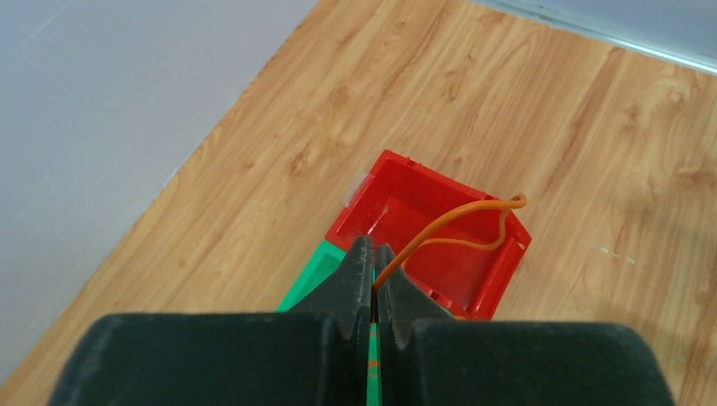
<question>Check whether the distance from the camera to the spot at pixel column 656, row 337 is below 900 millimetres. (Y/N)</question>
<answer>Y</answer>
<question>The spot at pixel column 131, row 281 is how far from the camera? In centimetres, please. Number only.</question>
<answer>51.1</answer>
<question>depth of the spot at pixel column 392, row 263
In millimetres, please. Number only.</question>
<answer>119</answer>
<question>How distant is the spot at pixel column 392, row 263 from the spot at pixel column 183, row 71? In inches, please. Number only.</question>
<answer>19.1</answer>
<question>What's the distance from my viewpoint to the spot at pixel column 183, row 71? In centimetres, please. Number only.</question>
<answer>50.7</answer>
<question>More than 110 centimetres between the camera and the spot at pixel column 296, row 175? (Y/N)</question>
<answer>N</answer>
